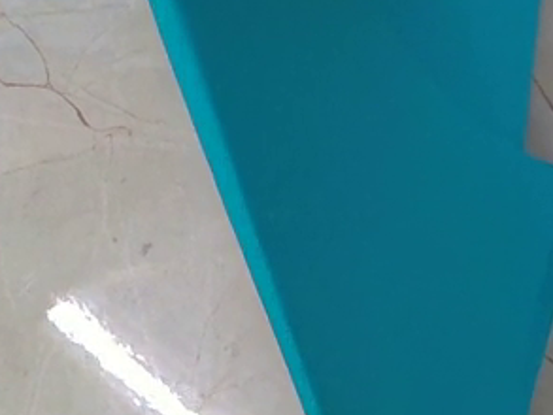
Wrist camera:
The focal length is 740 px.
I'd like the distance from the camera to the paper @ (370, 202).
11.1 centimetres
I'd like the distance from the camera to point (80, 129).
14.7 centimetres
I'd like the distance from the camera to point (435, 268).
11.1 centimetres
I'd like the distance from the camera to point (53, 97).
15.0 centimetres
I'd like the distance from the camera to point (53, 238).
14.7 centimetres
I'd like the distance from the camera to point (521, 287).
11.5 centimetres
